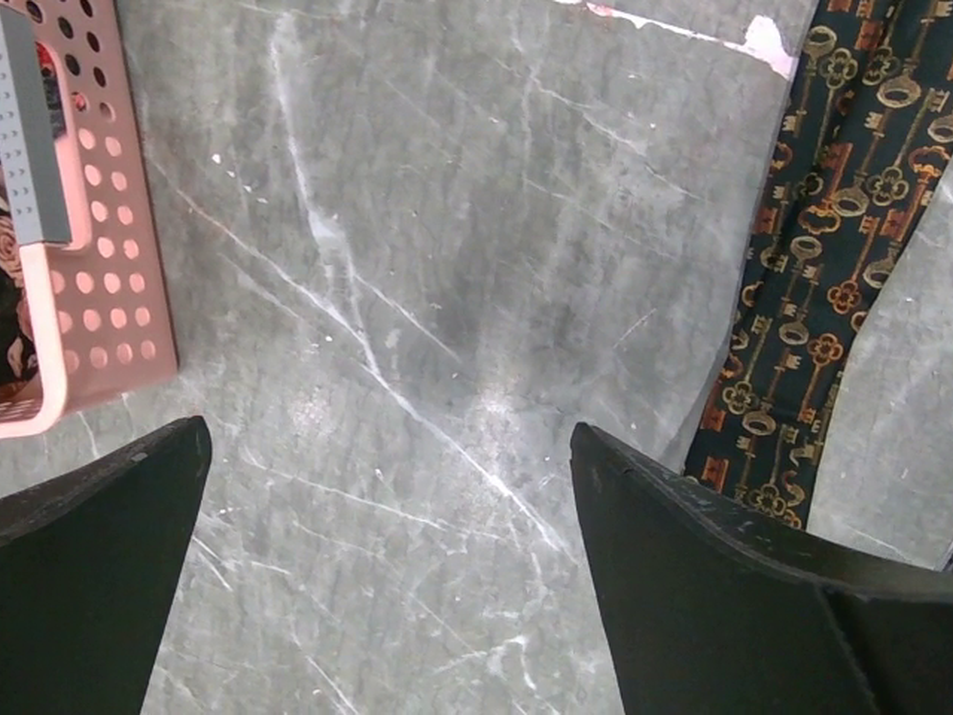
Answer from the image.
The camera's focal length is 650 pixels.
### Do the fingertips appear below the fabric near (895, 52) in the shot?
Yes

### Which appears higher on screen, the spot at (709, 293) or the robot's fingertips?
The spot at (709, 293)

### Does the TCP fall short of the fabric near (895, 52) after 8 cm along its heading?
Yes

